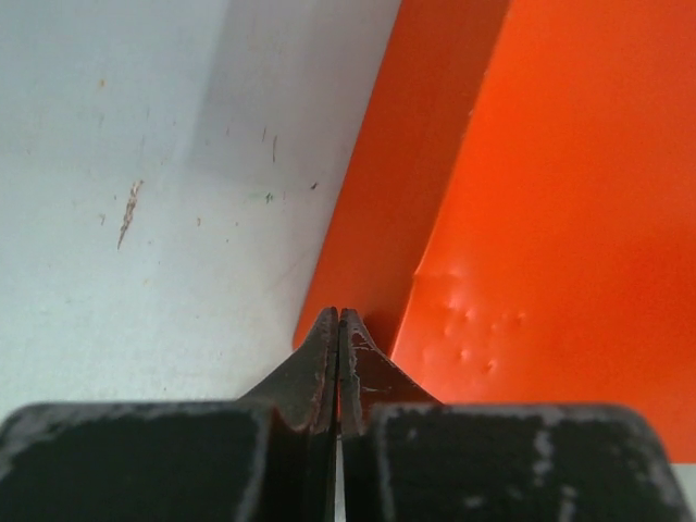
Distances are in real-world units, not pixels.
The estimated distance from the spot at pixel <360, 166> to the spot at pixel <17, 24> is 11.2 centimeters.
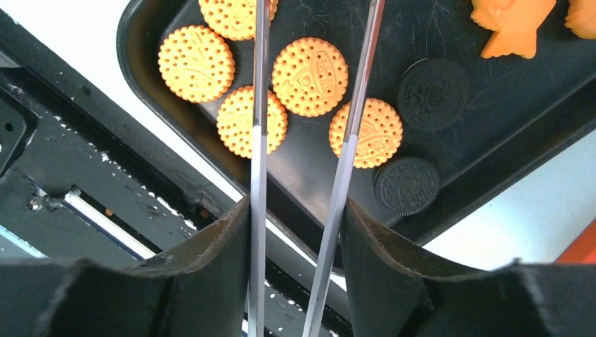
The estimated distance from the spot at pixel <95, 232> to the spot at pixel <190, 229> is 8.1 centimeters.
